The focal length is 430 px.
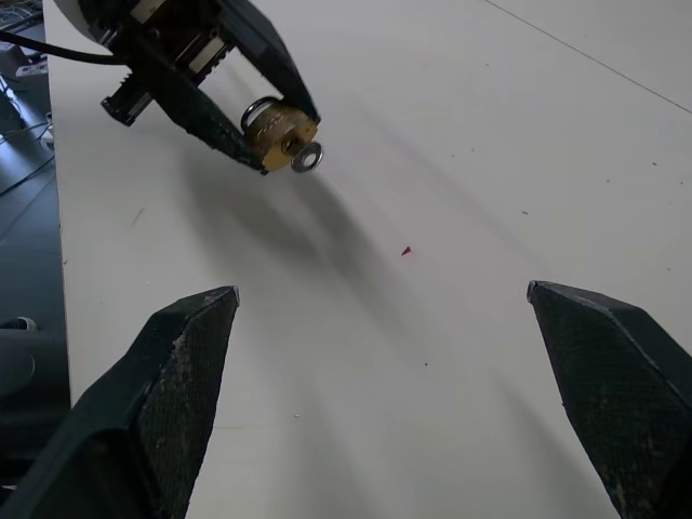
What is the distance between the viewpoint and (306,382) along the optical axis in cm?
18.0

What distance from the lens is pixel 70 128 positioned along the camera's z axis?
0.306 meters

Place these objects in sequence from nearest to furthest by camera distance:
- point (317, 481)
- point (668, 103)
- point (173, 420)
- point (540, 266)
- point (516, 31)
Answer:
point (173, 420) → point (317, 481) → point (540, 266) → point (668, 103) → point (516, 31)

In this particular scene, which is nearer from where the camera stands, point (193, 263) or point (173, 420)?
point (173, 420)

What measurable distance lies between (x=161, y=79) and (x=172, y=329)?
137 mm

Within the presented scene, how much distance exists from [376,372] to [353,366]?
0.011 metres

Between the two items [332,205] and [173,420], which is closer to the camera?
[173,420]

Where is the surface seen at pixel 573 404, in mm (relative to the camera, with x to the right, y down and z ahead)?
(45, 28, 83)

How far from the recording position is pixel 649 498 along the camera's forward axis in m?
0.063

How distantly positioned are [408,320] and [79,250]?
0.598 ft

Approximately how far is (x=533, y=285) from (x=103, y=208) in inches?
9.58

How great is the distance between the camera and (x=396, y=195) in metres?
0.245

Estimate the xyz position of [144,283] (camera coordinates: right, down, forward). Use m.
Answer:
(-0.100, 0.012, 0.216)

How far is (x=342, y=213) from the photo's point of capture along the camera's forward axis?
238mm

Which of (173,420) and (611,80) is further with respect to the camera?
(611,80)

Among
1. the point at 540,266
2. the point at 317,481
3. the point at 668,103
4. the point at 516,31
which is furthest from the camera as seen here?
the point at 516,31

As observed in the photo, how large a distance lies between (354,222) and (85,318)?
0.144m

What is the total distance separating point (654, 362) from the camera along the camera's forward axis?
0.063m

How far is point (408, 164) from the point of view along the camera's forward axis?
0.259m

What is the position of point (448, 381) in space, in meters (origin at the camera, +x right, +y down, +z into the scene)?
(0.044, 0.050, 0.174)

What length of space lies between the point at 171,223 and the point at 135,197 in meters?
0.036

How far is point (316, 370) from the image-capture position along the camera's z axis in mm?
182

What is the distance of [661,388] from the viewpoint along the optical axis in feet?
0.199
